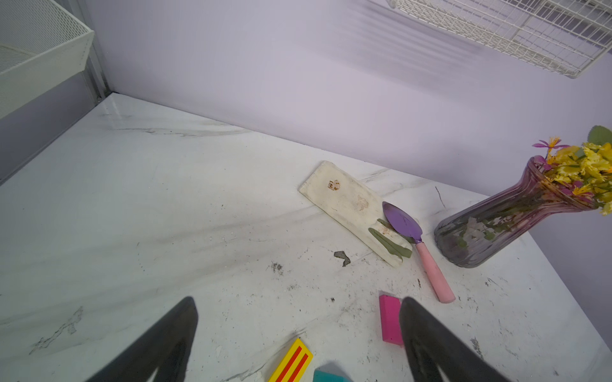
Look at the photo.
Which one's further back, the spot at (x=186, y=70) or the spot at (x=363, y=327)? I'd go with the spot at (x=186, y=70).
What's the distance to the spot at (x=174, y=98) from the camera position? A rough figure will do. 509 millimetres, roughly.
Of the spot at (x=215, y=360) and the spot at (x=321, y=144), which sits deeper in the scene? Farther: the spot at (x=321, y=144)
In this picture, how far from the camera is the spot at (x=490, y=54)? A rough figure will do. The spot at (x=490, y=54) sits about 421 millimetres away.
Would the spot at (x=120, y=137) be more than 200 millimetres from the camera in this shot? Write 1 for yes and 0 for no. 1
